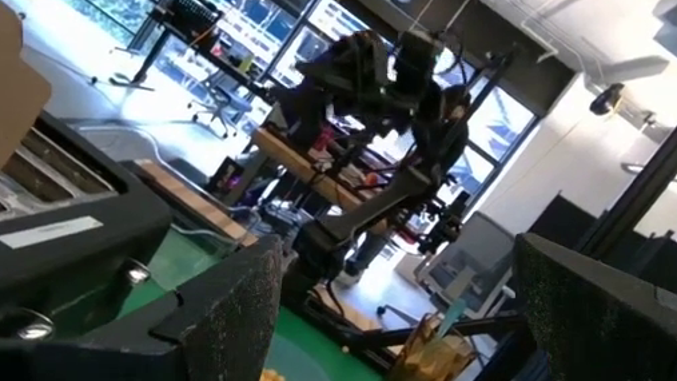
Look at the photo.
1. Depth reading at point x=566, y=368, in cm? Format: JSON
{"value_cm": 8.2}
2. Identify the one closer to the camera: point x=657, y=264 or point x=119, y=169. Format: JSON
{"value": "point x=119, y=169"}
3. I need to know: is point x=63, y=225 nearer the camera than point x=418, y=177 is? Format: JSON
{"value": true}
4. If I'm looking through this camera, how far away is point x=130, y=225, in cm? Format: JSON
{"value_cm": 34.2}
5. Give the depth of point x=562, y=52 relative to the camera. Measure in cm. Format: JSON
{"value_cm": 408.9}
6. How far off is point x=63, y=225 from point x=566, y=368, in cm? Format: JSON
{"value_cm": 30.6}
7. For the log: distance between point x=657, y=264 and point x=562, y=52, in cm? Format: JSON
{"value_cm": 268.6}
